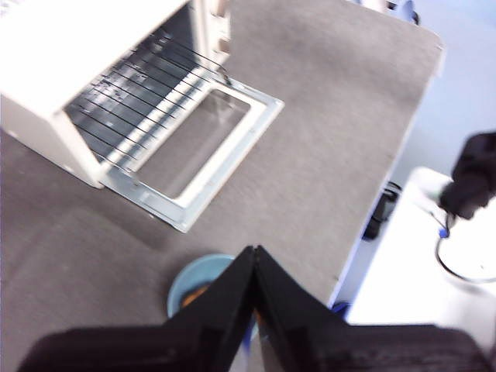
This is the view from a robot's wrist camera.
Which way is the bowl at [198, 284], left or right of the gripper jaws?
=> left
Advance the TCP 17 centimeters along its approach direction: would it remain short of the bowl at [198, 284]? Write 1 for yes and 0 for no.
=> 1
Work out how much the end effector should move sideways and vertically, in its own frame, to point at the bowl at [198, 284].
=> left 7.8 centimeters, down 22.4 centimeters
